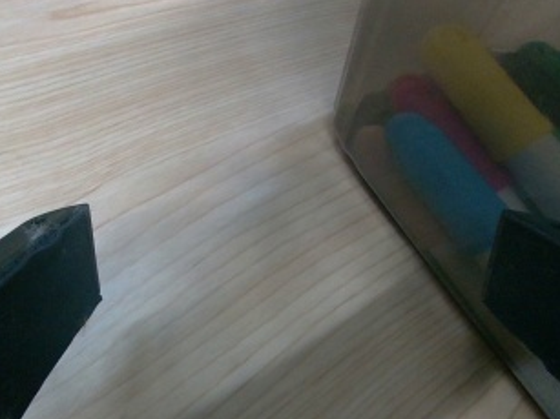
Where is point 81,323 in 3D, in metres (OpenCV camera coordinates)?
(-0.042, 0.024, 0.081)

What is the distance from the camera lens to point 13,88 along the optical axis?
5.71 inches

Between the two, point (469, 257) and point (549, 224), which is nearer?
point (549, 224)

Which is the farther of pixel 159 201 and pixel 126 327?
pixel 159 201

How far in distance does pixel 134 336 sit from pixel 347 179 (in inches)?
3.61

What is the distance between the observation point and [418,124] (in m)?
0.116

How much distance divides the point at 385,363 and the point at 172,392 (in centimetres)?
6.3

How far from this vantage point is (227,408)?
4.21 inches

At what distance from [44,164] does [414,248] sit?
0.438 feet

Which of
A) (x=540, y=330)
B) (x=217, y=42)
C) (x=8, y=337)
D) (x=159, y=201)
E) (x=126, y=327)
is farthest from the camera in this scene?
(x=217, y=42)

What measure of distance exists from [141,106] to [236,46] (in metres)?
0.053

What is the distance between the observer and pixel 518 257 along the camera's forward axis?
0.083 m

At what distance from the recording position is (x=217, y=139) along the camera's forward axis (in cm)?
15.0

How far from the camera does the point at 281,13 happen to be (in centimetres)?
19.1

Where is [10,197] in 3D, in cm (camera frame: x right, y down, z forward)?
(-9.0, -0.4, 12.5)

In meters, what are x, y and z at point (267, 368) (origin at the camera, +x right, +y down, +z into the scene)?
(-0.004, 0.046, 0.113)

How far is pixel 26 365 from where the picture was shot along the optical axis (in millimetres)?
64

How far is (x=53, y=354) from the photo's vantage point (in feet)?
0.235

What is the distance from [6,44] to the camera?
0.507 ft

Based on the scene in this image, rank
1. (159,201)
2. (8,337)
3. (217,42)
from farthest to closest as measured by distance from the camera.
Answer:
(217,42)
(159,201)
(8,337)

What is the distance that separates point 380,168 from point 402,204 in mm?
14

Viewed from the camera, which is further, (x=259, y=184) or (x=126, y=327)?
(x=259, y=184)

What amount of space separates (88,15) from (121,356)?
14.9cm
